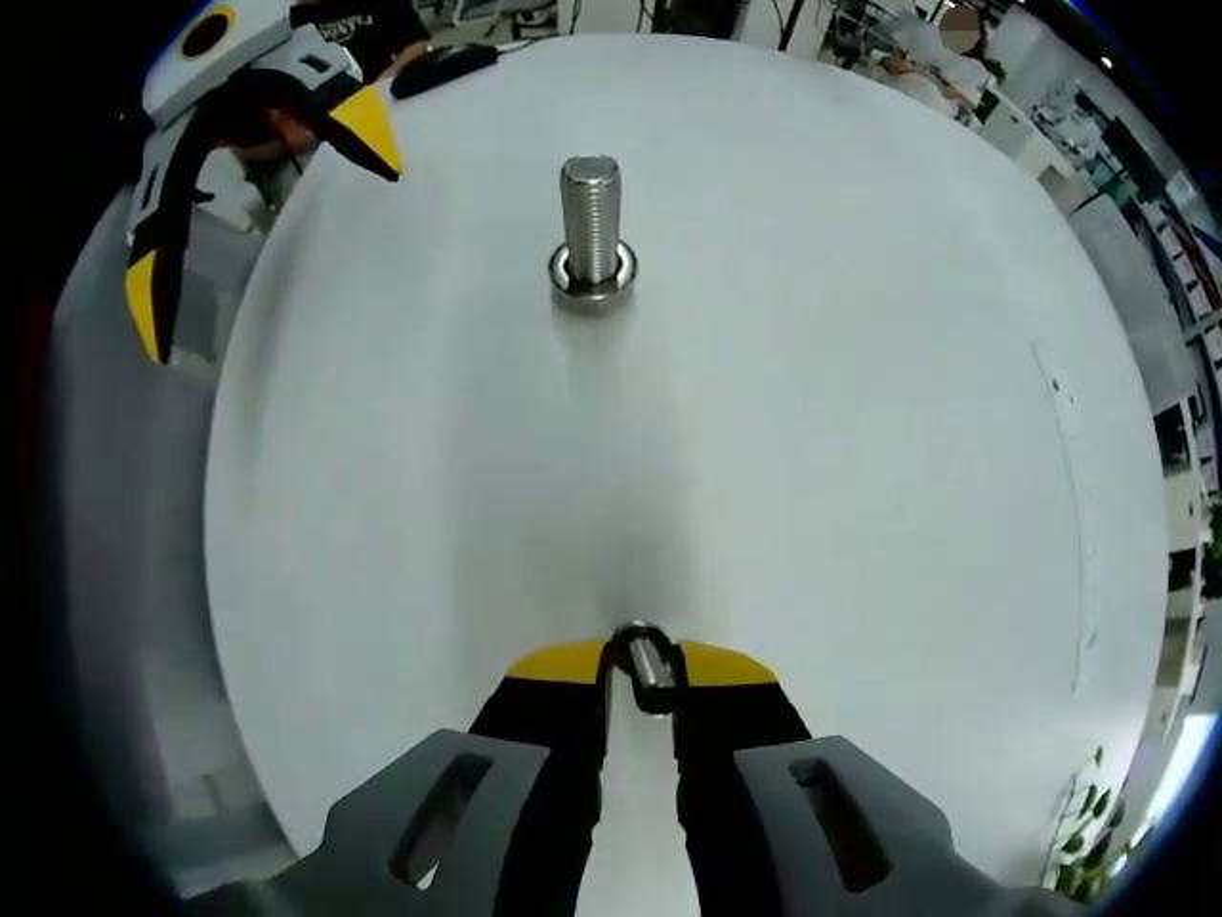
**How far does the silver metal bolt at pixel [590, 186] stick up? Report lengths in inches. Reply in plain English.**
As it sits, the silver metal bolt at pixel [590, 186] is 2.6 inches tall.

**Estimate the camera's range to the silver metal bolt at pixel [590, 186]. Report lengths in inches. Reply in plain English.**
From where the picture was taken, the silver metal bolt at pixel [590, 186] is about 3.9 inches away.

